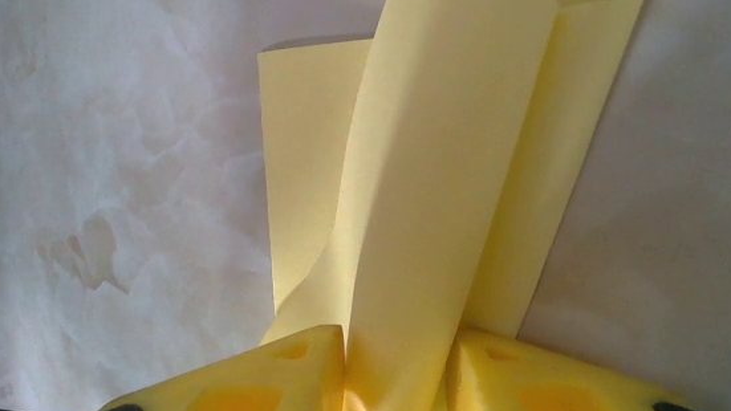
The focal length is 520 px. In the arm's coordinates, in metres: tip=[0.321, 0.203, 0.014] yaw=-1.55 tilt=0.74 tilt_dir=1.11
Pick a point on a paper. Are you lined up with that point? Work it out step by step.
Paper: at (462, 112)
Going straight down, the gripper lands at: (403, 351)
Gap right in the picture ≈ 0.014 m
Gap up in the picture ≈ 0.044 m
Picture right, in the arm's axes = (cos(yaw), sin(yaw)) = (cos(-1.55), sin(-1.55)) = (0.021, -1.000)
Picture up, in the arm's axes = (-sin(yaw), cos(yaw)) = (1.000, 0.021)
Move = gap right * picture right + gap up * picture up = 0.014 * (0.021, -1.000) + 0.044 * (1.000, 0.021) = (0.044, -0.013) m
Goal = tip + move = (0.321, 0.203) + (0.044, -0.013) = (0.365, 0.190) m
Length of the move = sqrt(0.044^2 + (-0.013)^2) = 0.046 m
Lined up (within 0.02 m)? 0.046 >= 0.02, so no
